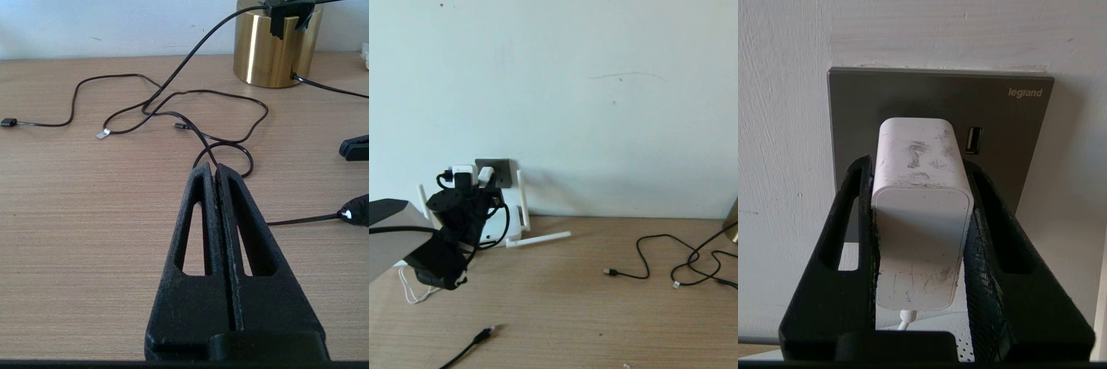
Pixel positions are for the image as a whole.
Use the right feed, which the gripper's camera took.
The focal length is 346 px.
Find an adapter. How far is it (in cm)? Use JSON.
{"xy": [921, 210], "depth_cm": 10.3}
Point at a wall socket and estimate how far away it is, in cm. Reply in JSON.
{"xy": [1007, 115], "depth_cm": 14.0}
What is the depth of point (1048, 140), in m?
0.153
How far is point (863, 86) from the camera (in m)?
0.137
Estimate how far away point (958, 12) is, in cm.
12.8
